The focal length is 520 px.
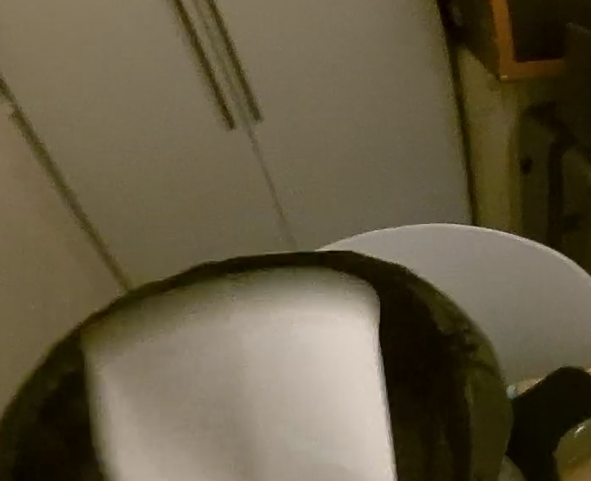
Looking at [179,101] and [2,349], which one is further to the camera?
[179,101]

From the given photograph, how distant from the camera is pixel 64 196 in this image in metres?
1.292

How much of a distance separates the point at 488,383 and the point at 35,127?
1.259 m

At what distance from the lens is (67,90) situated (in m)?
1.127

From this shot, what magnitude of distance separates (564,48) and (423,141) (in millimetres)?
481

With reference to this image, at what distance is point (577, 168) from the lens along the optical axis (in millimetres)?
776

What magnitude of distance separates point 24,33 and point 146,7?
0.960ft

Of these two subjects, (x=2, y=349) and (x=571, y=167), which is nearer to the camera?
(x=2, y=349)

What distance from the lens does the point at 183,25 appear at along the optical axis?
1.069 metres

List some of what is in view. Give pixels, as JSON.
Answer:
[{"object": "dented cup", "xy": [257, 477]}]

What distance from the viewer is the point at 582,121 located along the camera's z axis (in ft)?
2.550

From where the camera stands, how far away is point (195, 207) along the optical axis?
134.7cm

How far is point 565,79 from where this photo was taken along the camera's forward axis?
78.7 cm

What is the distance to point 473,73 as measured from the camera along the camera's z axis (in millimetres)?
1073

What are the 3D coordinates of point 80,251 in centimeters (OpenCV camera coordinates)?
(-55.2, 1.3, 127.5)

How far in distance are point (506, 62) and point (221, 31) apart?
1.939 ft

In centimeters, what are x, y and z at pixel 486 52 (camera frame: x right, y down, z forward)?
(37.5, -38.2, 93.1)

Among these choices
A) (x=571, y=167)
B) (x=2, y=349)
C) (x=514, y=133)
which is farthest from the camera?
(x=514, y=133)
